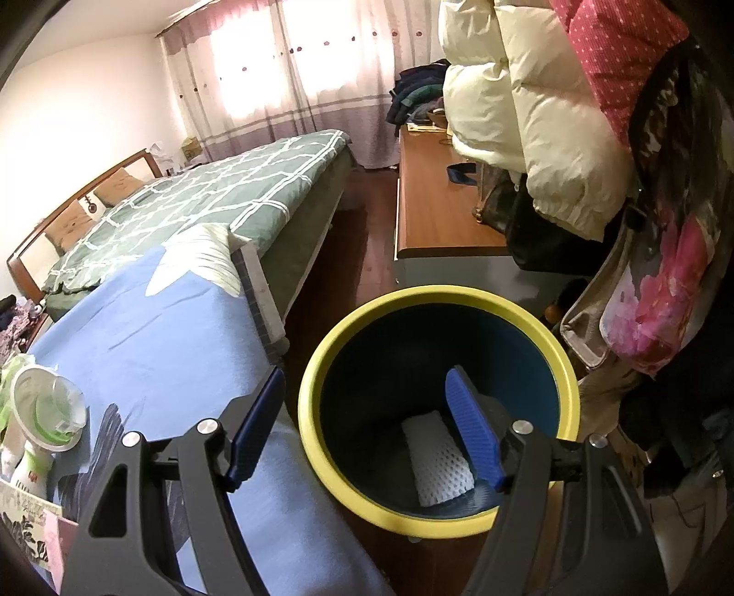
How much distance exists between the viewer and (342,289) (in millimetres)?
1560

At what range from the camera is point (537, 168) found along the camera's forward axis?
191 mm

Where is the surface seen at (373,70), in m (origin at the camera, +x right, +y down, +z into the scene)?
(0.089, -2.152, 1.995)

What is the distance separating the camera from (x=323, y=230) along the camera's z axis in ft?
4.500

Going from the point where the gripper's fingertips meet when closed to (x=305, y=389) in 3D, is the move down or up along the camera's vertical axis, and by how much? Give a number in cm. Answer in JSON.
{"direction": "down", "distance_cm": 3.7}

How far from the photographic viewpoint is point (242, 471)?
63mm

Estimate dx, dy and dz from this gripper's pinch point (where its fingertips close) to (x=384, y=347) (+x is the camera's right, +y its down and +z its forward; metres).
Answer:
(0.021, 0.016, 0.173)

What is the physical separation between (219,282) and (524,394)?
0.347 m

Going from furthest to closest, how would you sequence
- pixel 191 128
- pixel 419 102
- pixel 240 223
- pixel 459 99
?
pixel 191 128, pixel 419 102, pixel 240 223, pixel 459 99

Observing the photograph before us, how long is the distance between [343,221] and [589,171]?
6.772ft

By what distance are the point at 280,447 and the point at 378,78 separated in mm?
2887

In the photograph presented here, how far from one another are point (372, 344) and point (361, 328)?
0.088ft

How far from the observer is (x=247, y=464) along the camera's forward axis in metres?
0.068

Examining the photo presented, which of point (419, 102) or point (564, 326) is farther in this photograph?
point (419, 102)

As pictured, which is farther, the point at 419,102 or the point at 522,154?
the point at 419,102

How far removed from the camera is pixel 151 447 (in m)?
0.061

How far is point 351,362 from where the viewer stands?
0.277 metres

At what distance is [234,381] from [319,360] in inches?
3.12

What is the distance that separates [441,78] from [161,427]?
8.100ft

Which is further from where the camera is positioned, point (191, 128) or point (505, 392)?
point (191, 128)

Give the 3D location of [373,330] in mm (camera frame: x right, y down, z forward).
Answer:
(9, 32, 287)

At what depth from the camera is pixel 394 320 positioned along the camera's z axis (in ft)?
0.961

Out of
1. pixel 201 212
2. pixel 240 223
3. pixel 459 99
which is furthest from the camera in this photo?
pixel 201 212

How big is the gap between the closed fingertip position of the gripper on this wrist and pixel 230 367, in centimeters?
12.2

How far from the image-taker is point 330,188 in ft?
4.836

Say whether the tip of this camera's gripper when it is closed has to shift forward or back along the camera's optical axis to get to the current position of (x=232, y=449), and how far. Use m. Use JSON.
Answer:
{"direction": "back", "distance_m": 0.065}

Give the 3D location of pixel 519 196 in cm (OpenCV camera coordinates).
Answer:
(19.9, -13.2, 30.5)
